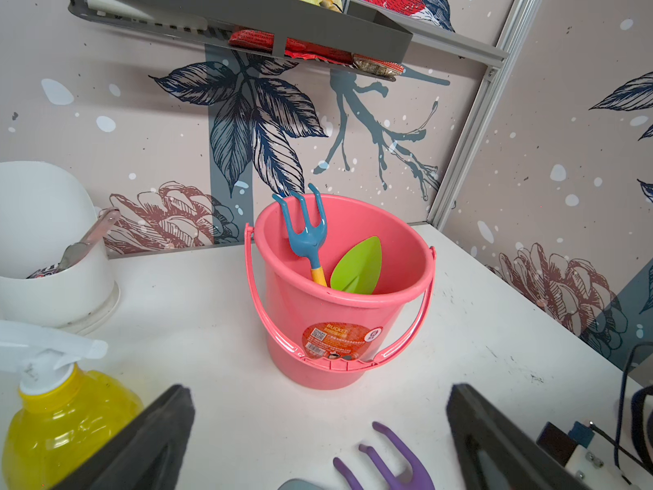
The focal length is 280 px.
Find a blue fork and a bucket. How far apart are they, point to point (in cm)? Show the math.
Blue fork: pixel (306, 242), depth ≈ 37.7 cm
Bucket: pixel (308, 312), depth ≈ 26.6 cm
Gap in the image plane ≈ 6.3 cm
Depth gap = 37.7 − 26.6 = 11.1 cm
Total distance = √(gap in the image plane² + depth gap²) = √(6.3² + 11.1²) = 12.8 cm
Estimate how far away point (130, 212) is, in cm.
50.5
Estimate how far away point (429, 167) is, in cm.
81.4
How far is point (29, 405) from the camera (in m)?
0.175
